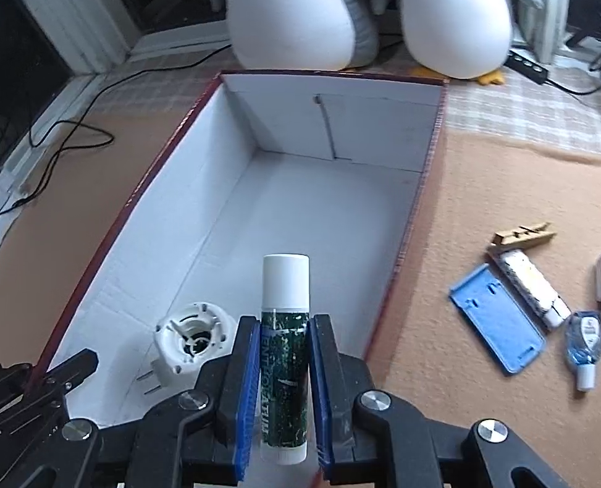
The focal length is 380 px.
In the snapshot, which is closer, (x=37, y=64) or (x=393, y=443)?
(x=393, y=443)

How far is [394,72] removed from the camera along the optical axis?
0.402 meters

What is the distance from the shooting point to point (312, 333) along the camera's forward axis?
0.372ft

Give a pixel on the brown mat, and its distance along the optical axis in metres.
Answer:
(559, 448), 0.186 metres

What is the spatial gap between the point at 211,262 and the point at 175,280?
35mm

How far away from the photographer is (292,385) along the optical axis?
11.2 cm

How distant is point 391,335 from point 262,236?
16.0 cm

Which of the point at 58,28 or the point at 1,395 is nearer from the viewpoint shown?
the point at 1,395

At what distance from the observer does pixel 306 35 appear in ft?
1.159

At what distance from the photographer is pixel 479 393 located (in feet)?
0.732

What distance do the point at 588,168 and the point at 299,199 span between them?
280mm

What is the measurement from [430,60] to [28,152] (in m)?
0.625

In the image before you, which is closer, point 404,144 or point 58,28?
point 404,144

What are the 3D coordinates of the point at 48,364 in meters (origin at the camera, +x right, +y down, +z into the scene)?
(-0.162, 0.080, 0.199)

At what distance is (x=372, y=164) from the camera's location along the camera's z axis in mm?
336

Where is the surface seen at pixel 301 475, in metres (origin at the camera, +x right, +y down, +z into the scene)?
(0.002, 0.157, 0.224)

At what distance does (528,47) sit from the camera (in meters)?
0.366

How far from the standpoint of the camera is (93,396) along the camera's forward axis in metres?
0.241
